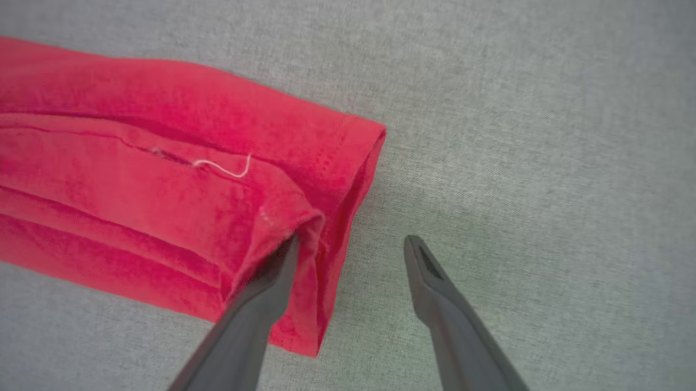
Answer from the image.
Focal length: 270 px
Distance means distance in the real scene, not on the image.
The distance from the point at 378,369 to the point at 617,19 is 23 cm.
The straight-line distance between the point at 390,107 and the point at 554,297 is 12 cm.
The distance separating the point at 571,128 and the point at 84,240 is roughly 25 cm.
Along the camera's viewing axis, the point at 378,369 is 13 cm out.
Along the camera's viewing axis, the point at 84,240 is 12 cm out.
